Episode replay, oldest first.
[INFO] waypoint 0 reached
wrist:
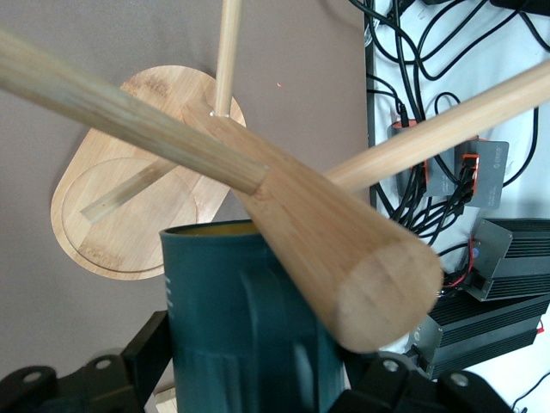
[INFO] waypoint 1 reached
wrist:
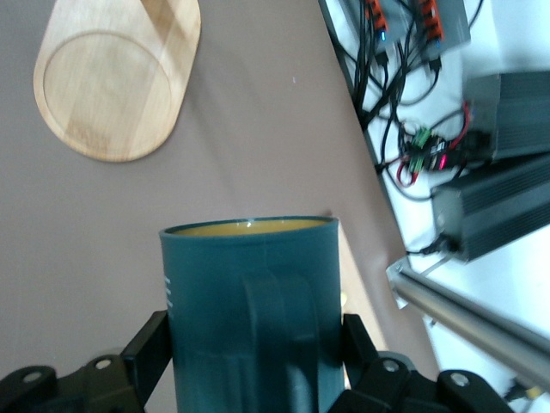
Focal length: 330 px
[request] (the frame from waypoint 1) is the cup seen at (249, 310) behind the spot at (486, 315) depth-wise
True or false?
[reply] False.
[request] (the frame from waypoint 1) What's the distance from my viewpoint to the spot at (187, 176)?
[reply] 39.3 cm.
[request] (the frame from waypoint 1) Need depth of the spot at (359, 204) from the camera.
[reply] 47.4 cm.
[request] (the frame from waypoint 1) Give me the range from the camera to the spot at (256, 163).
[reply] 41.6 cm.
